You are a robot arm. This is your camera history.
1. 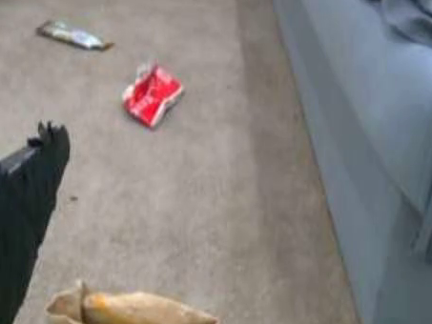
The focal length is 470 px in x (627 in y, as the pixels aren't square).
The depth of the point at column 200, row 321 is 53.7 cm.
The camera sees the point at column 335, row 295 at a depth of 66.8 cm.
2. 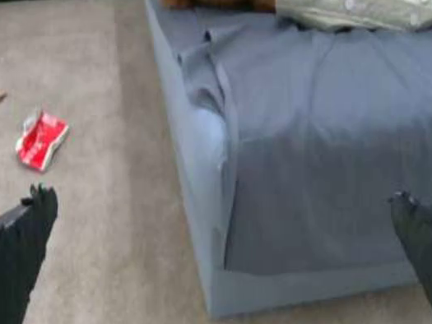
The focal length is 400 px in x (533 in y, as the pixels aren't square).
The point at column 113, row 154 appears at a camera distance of 102.1 cm.
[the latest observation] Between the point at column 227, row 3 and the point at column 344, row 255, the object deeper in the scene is the point at column 227, row 3.
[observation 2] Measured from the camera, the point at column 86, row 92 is 123.5 cm away.
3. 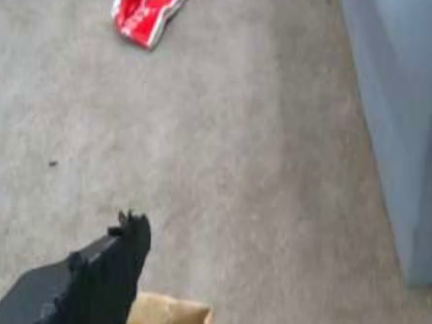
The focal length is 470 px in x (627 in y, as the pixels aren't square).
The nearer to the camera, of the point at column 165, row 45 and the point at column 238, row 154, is the point at column 238, row 154.
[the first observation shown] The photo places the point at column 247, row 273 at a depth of 68.8 cm.
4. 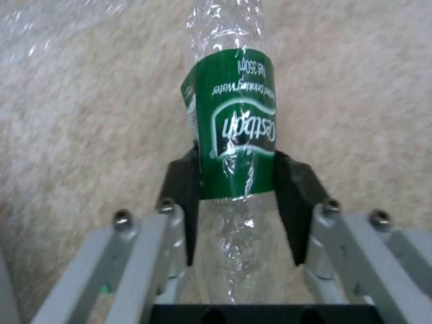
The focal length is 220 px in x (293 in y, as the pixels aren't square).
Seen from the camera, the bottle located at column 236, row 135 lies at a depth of 11.3 cm.
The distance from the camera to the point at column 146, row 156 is 18.4 cm.
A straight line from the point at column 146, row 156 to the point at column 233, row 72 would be 10.3 cm long.
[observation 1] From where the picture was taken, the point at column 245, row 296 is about 65.5 cm away.
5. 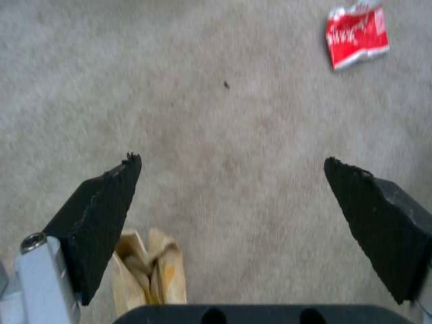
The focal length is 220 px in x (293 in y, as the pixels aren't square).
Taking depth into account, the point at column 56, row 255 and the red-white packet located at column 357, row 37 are 55.9 cm apart.
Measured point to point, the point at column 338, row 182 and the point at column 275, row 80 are 31.5 cm apart.
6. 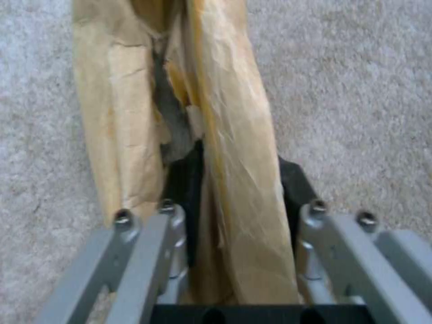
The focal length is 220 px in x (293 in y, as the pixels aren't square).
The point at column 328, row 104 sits 15.8 cm from the camera.
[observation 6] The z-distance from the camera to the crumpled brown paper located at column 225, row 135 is 9.0 cm.
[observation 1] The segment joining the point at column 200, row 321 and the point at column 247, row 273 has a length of 16.5 cm.
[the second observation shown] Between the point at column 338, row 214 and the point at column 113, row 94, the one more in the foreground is the point at column 338, row 214.
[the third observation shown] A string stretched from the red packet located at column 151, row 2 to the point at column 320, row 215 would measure 47.1 cm.
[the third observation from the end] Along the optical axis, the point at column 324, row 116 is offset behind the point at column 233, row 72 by 7.0 cm.
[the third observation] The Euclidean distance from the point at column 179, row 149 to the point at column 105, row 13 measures 34.8 cm.
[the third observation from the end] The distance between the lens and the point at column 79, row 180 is 18.2 cm.
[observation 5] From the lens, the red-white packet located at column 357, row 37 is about 45.3 cm away.
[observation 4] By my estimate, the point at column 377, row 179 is 17.1 cm from the camera.
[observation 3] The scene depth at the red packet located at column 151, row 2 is 88.2 cm.
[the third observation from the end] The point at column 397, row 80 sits 18.7 cm from the camera.
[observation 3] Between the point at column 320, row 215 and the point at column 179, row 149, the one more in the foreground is the point at column 320, row 215.
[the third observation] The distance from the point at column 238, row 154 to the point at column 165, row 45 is 26.0 cm.
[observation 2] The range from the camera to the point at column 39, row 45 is 146.0 cm.
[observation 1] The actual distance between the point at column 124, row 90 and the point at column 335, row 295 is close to 60.9 cm.
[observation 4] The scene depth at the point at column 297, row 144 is 18.0 cm.
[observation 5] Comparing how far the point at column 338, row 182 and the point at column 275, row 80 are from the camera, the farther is the point at column 275, row 80.
